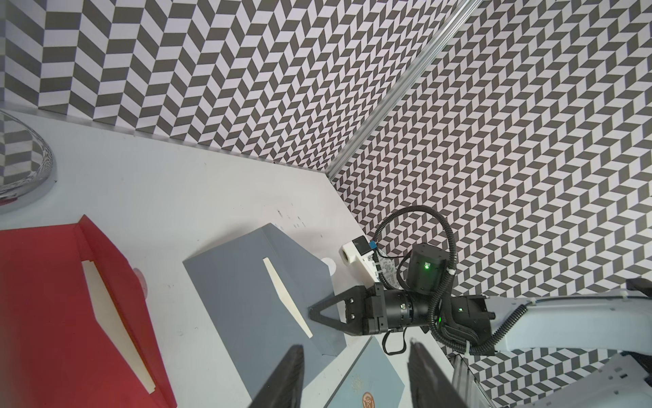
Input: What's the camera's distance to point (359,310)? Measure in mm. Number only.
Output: 328
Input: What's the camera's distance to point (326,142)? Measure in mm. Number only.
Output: 740
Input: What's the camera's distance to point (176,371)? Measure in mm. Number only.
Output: 248
